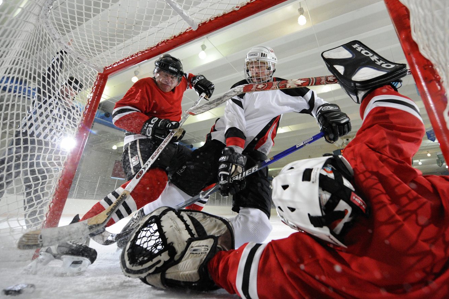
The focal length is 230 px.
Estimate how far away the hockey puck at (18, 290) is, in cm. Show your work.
Edge pixels: (3, 292), (34, 285)
Real span ≈ 7.9 cm
Span in the image = √((34 - 3)² + (292 - 285)²) = 32 px
Distance = focal length × real span / span in the image = 230 × 7.9 / 32 = 56.8 cm
